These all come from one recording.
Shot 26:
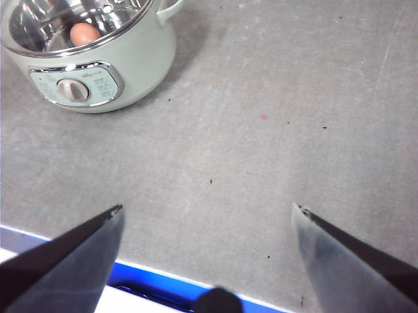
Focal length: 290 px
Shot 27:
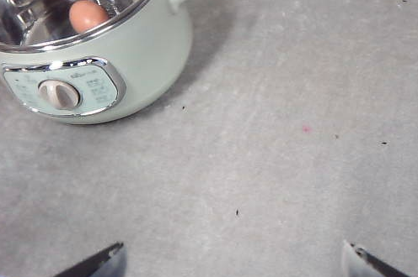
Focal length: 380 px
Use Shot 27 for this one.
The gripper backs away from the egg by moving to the right.
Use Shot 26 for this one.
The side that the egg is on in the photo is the left.
